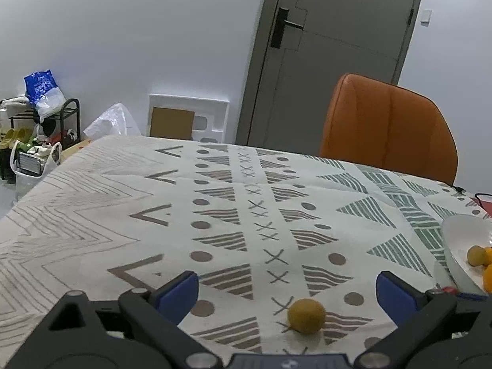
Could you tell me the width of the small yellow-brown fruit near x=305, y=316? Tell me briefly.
I'd put it at 2.7 centimeters.

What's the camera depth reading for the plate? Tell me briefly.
Close to 33.9 centimeters.

